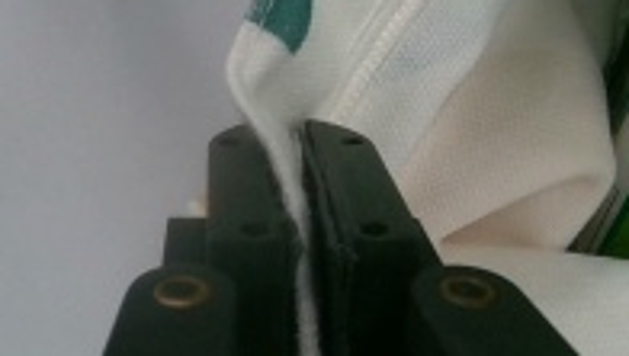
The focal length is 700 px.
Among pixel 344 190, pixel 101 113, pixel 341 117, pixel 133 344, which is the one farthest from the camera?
pixel 101 113

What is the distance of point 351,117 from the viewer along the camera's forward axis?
11.1 centimetres

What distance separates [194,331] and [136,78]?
120mm

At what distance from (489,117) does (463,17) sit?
0.021 metres

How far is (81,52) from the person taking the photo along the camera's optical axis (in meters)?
0.171

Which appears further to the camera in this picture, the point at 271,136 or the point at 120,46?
the point at 120,46

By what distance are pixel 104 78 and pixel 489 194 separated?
0.328ft

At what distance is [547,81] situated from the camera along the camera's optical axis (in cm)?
12.1

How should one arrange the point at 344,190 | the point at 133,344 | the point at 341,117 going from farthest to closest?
1. the point at 341,117
2. the point at 344,190
3. the point at 133,344

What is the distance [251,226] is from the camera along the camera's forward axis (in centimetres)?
8.1

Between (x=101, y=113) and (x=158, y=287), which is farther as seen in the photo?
(x=101, y=113)

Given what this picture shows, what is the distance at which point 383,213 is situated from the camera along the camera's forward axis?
83 millimetres

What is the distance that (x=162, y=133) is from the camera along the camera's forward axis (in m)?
0.172

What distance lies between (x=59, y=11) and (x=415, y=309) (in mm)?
138

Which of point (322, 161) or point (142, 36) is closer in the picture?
point (322, 161)

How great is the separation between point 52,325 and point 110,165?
4.0 centimetres

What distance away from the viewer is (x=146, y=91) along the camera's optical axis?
174 mm

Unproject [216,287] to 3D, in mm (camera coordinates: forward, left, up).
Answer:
(73, 10, -11)

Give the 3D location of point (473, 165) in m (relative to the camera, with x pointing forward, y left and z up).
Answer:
(0.122, -0.026, 0.002)

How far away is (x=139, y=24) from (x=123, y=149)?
35 millimetres

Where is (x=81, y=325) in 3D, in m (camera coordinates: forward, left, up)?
(0.154, 0.053, -0.034)

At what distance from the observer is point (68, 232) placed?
15.9 cm

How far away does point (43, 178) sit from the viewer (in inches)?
6.30
